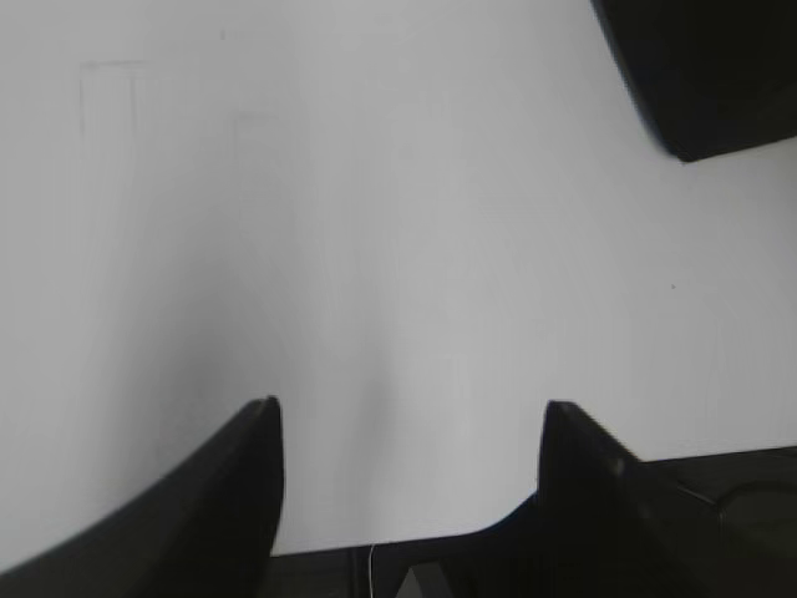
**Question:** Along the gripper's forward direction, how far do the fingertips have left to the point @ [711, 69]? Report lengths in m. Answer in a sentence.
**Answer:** For the fingertips to be even with the point @ [711, 69], the arm must advance 0.188 metres.

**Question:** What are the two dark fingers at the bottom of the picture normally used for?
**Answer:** Gripping and picking things up.

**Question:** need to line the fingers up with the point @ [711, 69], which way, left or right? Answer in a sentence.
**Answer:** To reach the point @ [711, 69], the hand has to go right.

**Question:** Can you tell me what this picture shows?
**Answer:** A mostly bare, pale grey-white surface seen from above, with two dark gripper fingers at the bottom, part of a black object in the top right corner, and a dark area with some cables beyond the lower edge.

